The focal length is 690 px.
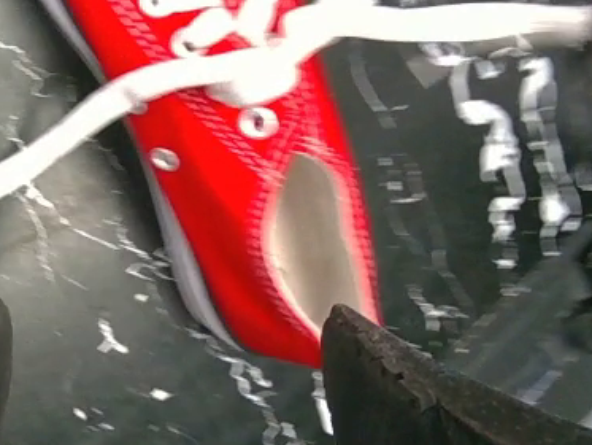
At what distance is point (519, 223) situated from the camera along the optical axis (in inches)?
15.71

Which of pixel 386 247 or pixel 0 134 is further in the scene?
pixel 386 247

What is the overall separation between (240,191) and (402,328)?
0.170 meters

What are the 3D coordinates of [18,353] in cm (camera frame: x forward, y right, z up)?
(23.6, -10.1, -4.8)

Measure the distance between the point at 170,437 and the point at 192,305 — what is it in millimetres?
62

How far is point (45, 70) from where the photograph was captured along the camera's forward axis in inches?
8.99

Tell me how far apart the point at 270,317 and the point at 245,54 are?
0.090m

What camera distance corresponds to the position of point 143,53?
0.203 meters

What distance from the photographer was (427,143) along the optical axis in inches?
13.68

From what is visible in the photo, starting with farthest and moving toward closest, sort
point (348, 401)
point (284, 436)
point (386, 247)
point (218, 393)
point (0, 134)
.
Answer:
1. point (386, 247)
2. point (284, 436)
3. point (218, 393)
4. point (0, 134)
5. point (348, 401)

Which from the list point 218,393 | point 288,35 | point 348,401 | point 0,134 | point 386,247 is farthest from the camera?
point 386,247

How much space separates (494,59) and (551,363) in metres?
0.188

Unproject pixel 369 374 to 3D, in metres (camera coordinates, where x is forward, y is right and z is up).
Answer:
(0.120, 0.012, -0.026)

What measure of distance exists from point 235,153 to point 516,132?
0.723 feet

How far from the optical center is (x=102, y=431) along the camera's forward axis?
262 mm

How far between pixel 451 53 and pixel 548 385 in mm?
214

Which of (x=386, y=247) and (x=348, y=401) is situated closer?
(x=348, y=401)

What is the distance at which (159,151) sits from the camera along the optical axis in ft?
0.712

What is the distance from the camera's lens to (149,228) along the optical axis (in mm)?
262

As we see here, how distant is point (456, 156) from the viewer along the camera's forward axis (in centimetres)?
36.0

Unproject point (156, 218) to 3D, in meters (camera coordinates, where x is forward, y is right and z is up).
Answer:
(0.263, -0.055, 0.001)

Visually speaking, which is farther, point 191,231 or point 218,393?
point 218,393

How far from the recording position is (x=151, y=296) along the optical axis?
26.7cm
